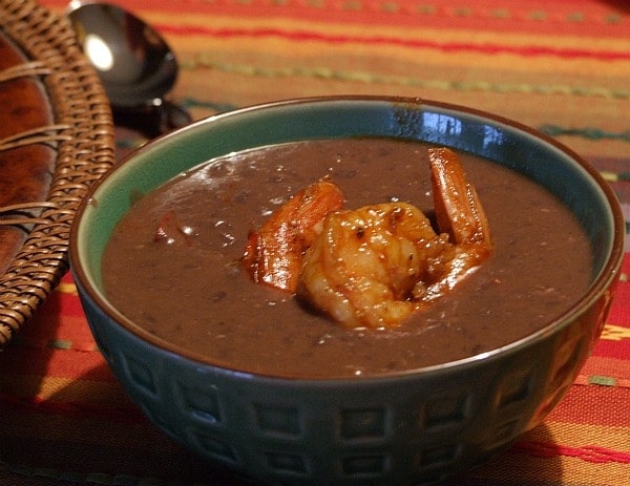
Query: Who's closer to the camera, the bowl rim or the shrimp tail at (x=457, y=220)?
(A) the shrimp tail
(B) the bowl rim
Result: B
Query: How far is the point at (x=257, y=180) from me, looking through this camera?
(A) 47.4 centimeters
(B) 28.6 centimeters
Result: A
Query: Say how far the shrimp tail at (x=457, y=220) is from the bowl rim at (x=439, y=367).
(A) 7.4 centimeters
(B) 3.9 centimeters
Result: A
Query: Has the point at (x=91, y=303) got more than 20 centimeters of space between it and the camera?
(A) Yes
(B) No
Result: A
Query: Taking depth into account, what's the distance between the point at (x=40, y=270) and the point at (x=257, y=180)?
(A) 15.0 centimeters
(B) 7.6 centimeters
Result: B
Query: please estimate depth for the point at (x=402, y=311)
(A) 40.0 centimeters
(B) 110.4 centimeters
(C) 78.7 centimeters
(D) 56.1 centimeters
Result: A
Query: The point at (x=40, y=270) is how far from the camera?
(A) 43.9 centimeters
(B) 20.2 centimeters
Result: A
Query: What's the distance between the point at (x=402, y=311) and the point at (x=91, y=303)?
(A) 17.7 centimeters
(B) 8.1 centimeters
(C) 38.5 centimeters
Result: B
